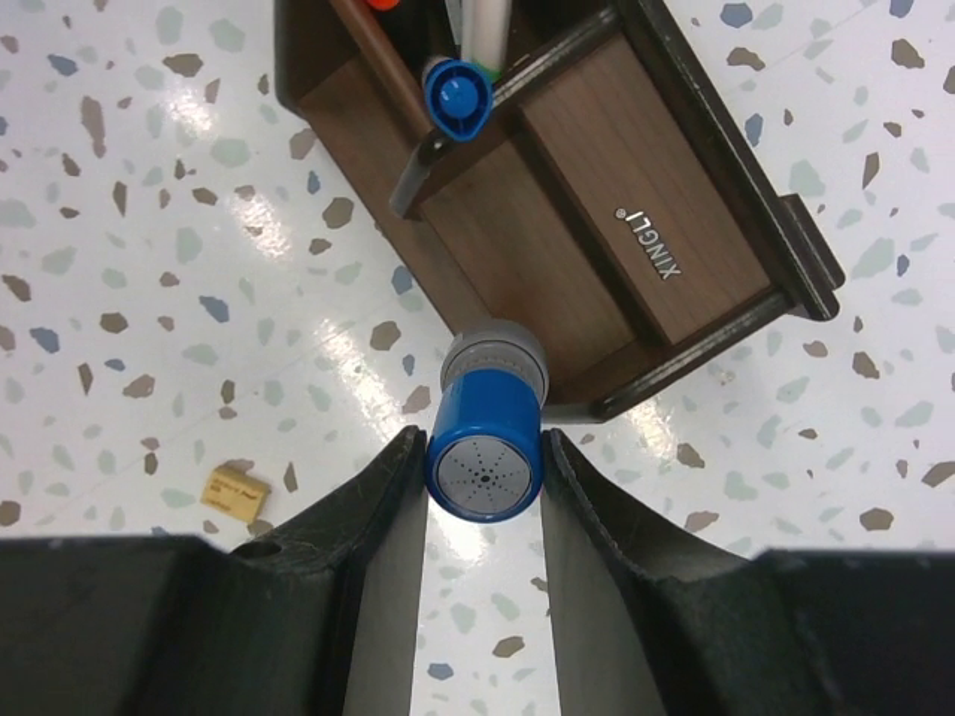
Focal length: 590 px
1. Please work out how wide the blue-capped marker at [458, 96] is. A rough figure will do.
Around 15 mm.
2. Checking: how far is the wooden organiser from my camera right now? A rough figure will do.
Around 188 mm.
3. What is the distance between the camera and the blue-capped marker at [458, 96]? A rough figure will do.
Around 133 mm.
